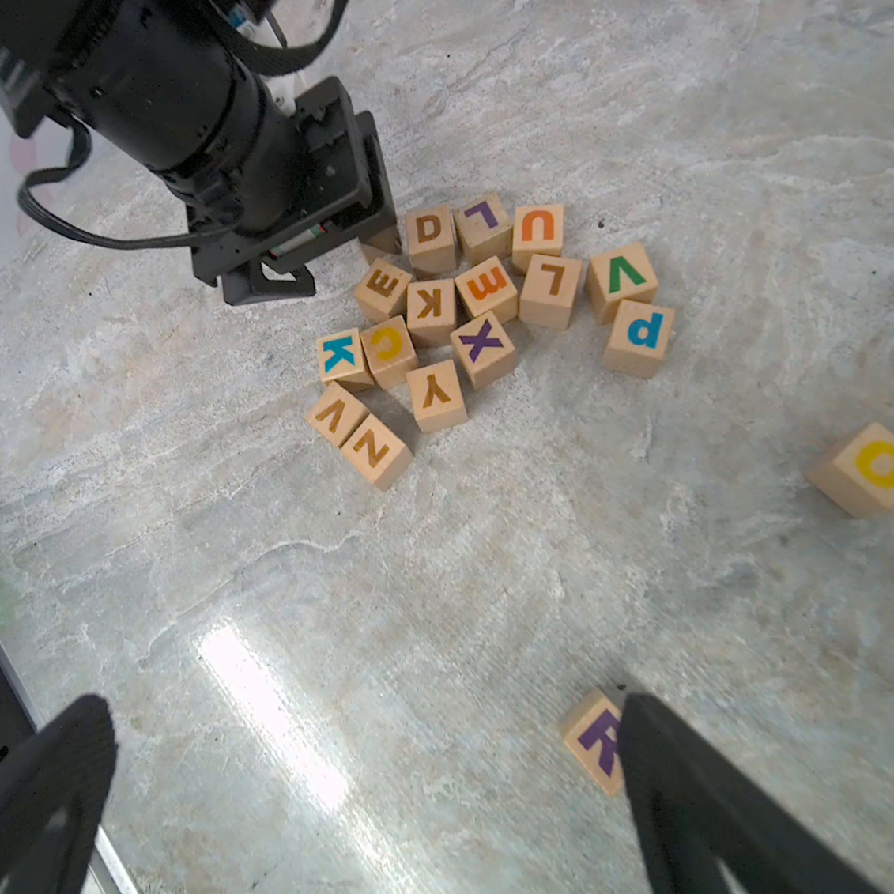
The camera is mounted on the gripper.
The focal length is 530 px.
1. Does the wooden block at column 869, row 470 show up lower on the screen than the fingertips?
no
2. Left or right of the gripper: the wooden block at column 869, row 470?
right
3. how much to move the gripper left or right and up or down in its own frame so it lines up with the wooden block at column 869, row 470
right: 0.234 meters and down: 0.045 meters
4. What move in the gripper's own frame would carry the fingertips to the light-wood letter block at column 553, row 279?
right: 0.104 meters, up: 0.016 meters and forward: 0.259 meters
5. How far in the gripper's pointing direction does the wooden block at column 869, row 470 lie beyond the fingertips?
about 0.155 meters
